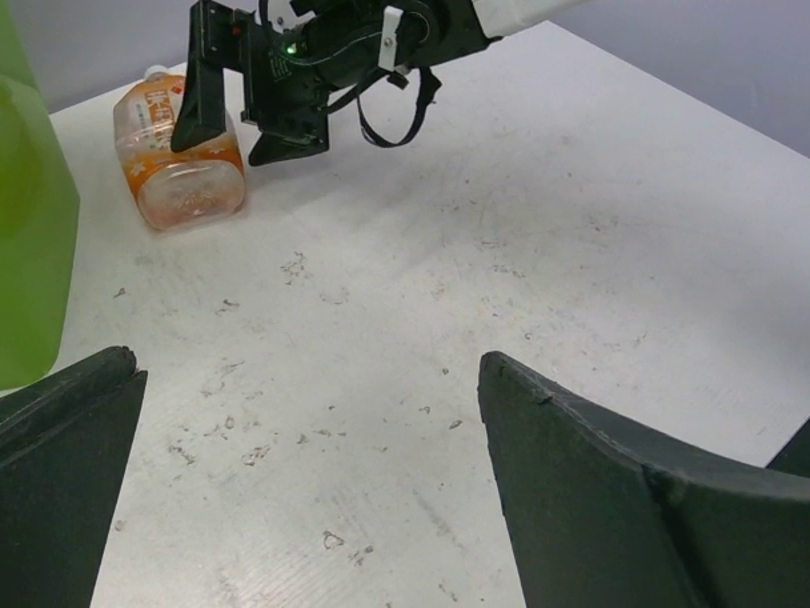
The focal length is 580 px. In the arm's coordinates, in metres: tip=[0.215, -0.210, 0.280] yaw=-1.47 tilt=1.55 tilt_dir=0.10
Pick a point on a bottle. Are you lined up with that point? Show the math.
Bottle: pixel (185, 184)
Going straight down, the gripper lands at: (314, 585)
Offset right in the picture ≈ -0.123 m
Offset up in the picture ≈ 0.314 m
Picture right, in the arm's axes = (cos(yaw), sin(yaw)) = (cos(-1.47), sin(-1.47)) = (0.101, -0.995)
Picture up, in the arm's axes = (-sin(yaw), cos(yaw)) = (0.995, 0.101)
Move = offset right × picture right + offset up × picture up = -0.123 × (0.101, -0.995) + 0.314 × (0.995, 0.101) = (0.300, 0.154) m
New position = tip + move = (0.215, -0.210) + (0.300, 0.154) = (0.515, -0.056) m
Distance to move = √(0.300² + 0.154²) = 0.337 m
Lined up (within 0.02 m)? 0.337 ≥ 0.02, so no
